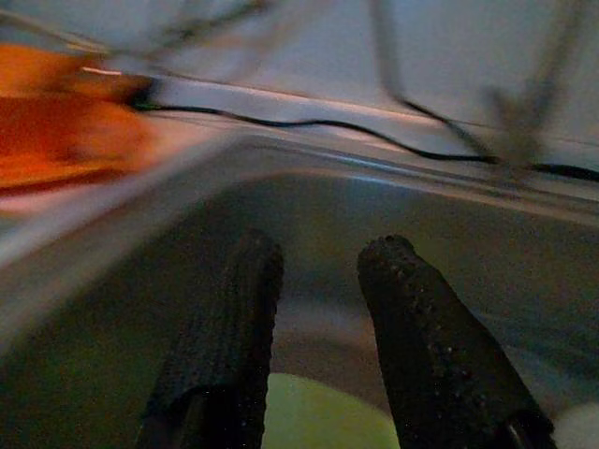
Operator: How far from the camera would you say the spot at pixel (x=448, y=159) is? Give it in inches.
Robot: 15.4in.
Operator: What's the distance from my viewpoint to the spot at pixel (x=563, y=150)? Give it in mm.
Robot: 376mm.
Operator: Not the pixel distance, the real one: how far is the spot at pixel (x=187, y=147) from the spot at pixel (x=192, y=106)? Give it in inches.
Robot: 4.5in.
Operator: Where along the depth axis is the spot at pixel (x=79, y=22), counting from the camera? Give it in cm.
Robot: 44.8cm.
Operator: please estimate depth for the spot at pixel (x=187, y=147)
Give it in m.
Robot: 0.352m.
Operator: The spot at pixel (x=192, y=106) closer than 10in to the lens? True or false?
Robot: False.
